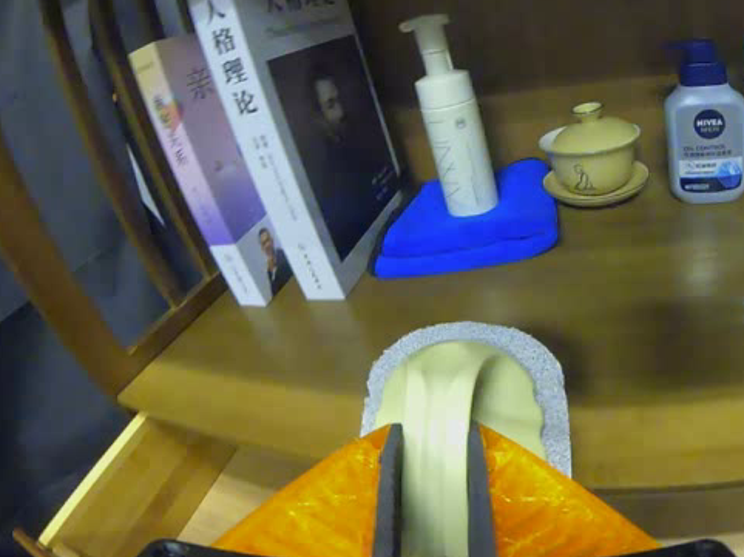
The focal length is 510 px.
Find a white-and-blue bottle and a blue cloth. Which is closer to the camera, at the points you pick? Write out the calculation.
White-and-blue bottle: at (704, 104), depth ≈ 31.6 cm
Blue cloth: at (437, 243), depth ≈ 36.6 cm
Comparison: 31.6 < 36.6
Answer: white-and-blue bottle
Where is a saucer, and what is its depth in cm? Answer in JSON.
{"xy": [615, 196], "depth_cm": 38.0}
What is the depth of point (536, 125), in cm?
46.3
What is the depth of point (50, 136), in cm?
65.6
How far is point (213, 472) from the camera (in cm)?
33.9
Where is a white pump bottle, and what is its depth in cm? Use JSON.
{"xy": [443, 88], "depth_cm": 36.5}
